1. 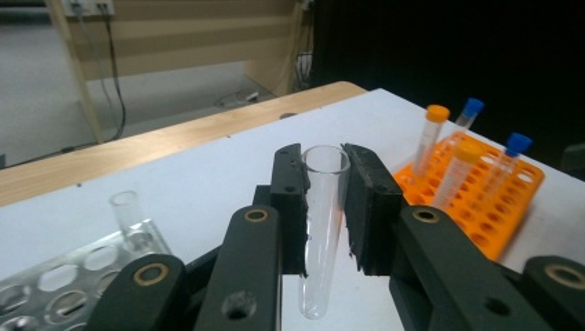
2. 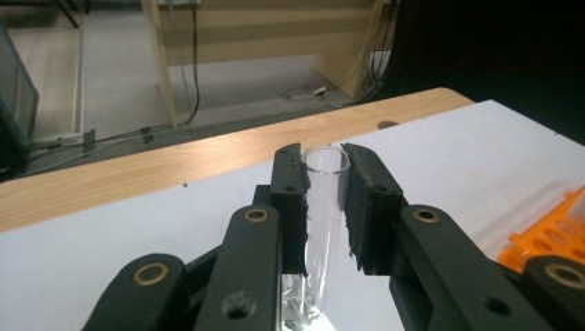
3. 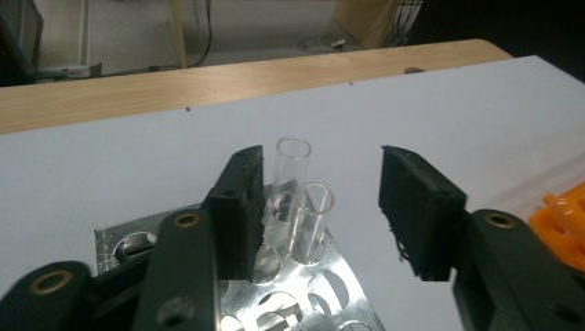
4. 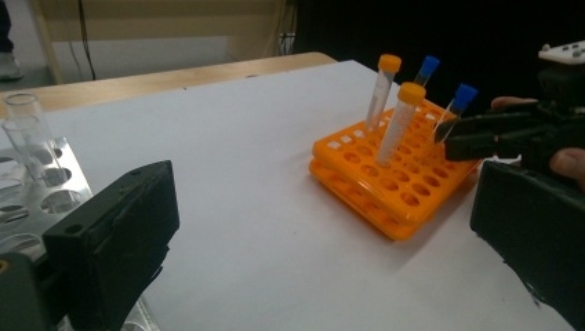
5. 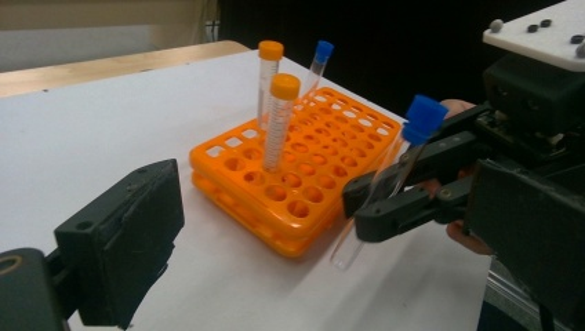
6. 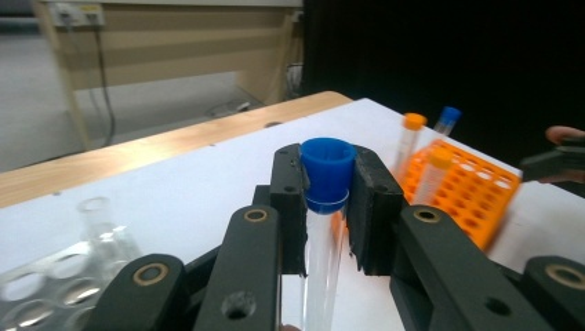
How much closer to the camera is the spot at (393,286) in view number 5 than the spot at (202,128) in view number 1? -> 0.250 m.
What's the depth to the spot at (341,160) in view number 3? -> 0.286 m.
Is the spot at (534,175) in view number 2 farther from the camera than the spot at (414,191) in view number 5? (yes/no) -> Yes.
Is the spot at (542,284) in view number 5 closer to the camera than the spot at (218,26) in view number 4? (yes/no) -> Yes.
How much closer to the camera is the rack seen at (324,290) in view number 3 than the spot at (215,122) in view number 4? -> 0.258 m.
